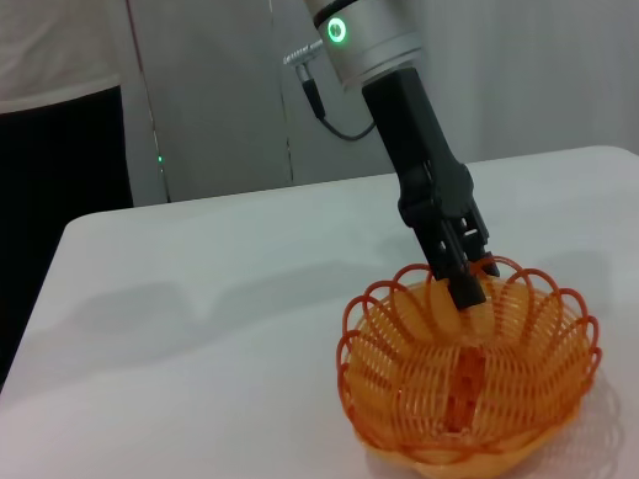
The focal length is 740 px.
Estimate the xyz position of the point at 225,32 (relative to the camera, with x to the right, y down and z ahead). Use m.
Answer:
(-0.236, -0.523, 1.905)

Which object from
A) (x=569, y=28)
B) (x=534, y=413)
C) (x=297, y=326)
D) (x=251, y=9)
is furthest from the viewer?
(x=251, y=9)

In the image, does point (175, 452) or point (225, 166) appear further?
point (225, 166)

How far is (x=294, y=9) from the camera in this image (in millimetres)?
1879

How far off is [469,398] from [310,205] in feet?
1.188

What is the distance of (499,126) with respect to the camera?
59.91 inches

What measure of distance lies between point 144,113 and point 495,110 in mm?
943

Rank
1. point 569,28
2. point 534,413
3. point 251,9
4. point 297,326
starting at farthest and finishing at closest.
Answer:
point 251,9
point 569,28
point 297,326
point 534,413

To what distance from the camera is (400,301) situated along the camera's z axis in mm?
477

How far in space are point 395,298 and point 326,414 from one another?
0.085m

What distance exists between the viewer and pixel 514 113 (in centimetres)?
145.0

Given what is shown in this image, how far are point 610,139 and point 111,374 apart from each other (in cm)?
92.5

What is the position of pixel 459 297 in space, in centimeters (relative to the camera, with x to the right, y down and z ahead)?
(8.8, 3.6, 46.3)

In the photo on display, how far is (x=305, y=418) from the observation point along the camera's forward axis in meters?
0.444

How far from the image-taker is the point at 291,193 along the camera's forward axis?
0.790 metres

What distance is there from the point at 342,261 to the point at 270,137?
1428 mm

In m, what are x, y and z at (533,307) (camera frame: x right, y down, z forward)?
(0.135, 0.043, 0.467)

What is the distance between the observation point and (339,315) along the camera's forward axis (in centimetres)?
55.0

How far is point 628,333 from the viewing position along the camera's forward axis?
19.85 inches

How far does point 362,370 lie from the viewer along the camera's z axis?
0.429 m

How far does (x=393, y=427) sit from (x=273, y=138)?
5.458 ft

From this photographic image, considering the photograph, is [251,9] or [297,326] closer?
[297,326]

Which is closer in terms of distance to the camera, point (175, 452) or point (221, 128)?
point (175, 452)
